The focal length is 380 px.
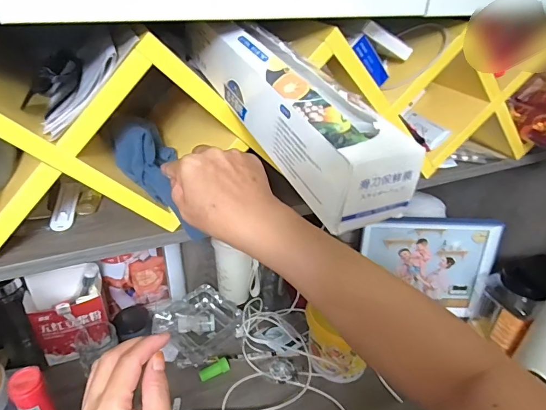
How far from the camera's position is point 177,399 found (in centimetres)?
65.4

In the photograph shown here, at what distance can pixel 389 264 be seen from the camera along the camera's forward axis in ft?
2.63

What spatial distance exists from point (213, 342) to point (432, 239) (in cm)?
48.2

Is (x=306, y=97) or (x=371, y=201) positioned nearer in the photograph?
(x=371, y=201)

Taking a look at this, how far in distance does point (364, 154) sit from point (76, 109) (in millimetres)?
262

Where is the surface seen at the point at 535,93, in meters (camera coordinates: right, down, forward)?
(0.404, -0.171, 0.599)

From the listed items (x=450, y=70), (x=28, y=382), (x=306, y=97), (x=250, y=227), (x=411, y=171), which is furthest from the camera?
(x=450, y=70)

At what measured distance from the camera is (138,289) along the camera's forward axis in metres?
0.79

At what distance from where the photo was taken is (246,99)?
335 mm

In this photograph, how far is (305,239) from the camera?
31.4cm

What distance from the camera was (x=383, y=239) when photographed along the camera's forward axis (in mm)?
785

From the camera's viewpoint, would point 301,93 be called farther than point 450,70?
No

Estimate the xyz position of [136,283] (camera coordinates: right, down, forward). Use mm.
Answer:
(-279, 160, 778)

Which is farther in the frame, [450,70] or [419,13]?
[450,70]

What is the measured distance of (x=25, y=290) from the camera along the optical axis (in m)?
0.65

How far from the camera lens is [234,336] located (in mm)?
760

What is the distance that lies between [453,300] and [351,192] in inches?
29.90

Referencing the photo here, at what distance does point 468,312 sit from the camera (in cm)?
83.6

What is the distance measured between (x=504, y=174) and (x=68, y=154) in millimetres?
774

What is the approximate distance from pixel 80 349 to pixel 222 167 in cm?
54.6

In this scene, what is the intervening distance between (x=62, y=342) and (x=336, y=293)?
602 mm

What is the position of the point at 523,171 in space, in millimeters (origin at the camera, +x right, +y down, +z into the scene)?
(473, -64, 734)

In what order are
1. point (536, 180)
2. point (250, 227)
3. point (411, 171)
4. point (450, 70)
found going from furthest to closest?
point (536, 180) > point (450, 70) > point (250, 227) > point (411, 171)
